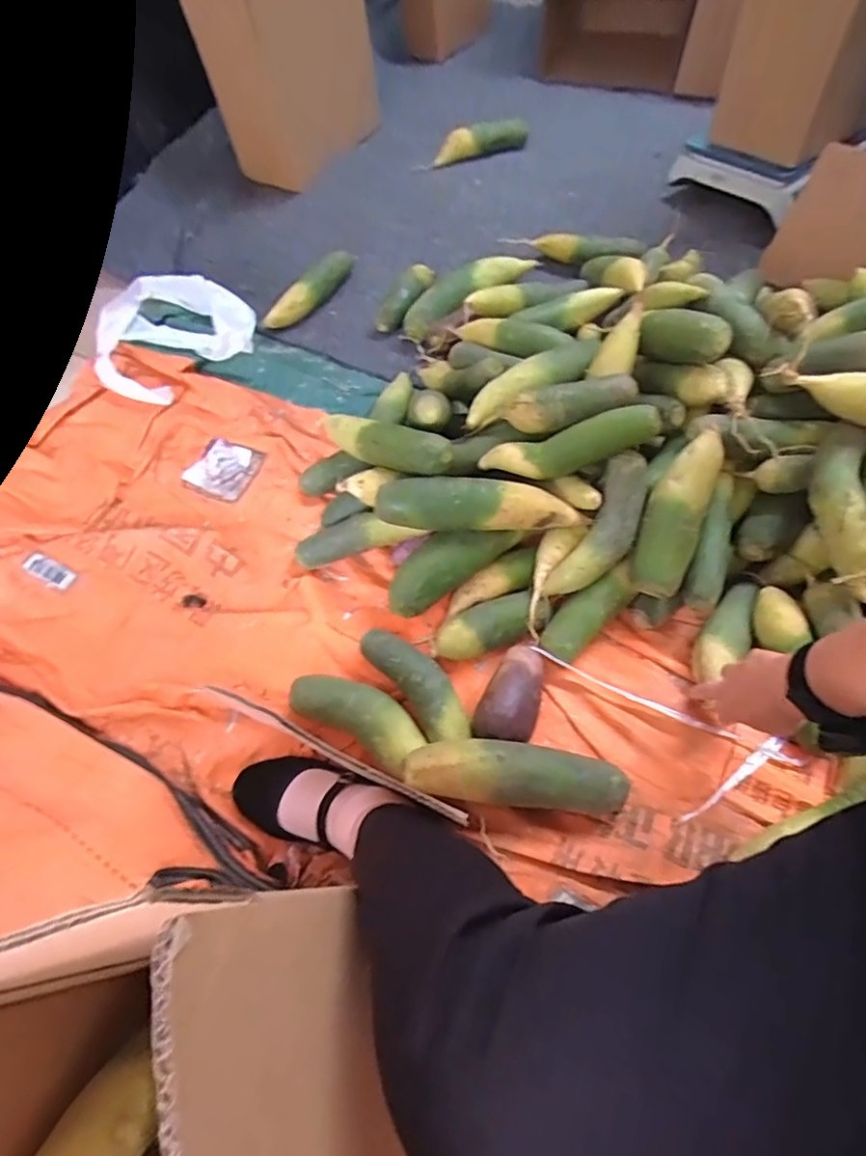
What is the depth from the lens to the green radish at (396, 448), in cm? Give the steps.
Opposite edges: (324, 427), (452, 458)
True span across the view ≈ 18.1 cm
Span in pixels = √((452 − 324)² + (458 − 427)²) = 132 px
Focal length ≈ 560 px
Distance from the camera = focal length × true span ÷ span in pixels = 560 × 18.1 ÷ 132 = 76.8 cm
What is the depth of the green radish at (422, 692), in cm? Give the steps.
Opposite edges: (377, 629), (461, 739)
True span across the view ≈ 16.8 cm
Span in pixels = √((461 − 377)² + (739 − 629)²) = 138 px
Distance from the camera = focal length × true span ÷ span in pixels = 560 × 16.8 ÷ 138 = 68.2 cm
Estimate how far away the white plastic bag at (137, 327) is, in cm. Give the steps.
Opposite edges: (94, 338), (253, 338)
True span across the view ≈ 30.2 cm
Span in pixels = 253 − 94 = 159 px
Distance from the camera = focal length × true span ÷ span in pixels = 560 × 30.2 ÷ 159 = 106.4 cm
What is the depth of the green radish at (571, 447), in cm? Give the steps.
Opposite edges: (480, 469), (659, 412)
True span across the view ≈ 23.1 cm
Span in pixels = √((659 − 480)² + (469 − 412)²) = 188 px
Distance from the camera = focal length × true span ÷ span in pixels = 560 × 23.1 ÷ 188 = 68.8 cm
